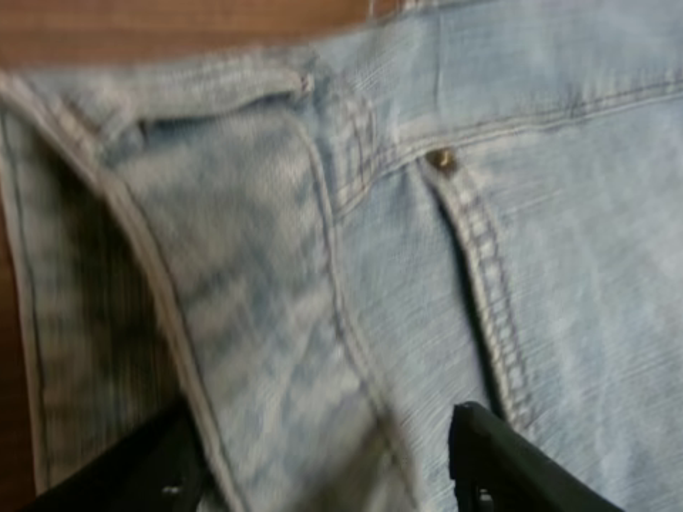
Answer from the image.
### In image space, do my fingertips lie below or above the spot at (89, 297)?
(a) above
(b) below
b

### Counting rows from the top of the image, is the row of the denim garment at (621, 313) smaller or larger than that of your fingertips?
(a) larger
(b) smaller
b

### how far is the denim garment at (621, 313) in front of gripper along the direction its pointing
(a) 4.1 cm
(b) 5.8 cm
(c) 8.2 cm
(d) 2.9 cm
c

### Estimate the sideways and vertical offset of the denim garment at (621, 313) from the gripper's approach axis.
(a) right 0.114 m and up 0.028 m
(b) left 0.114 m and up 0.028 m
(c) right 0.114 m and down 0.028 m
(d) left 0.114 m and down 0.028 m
c

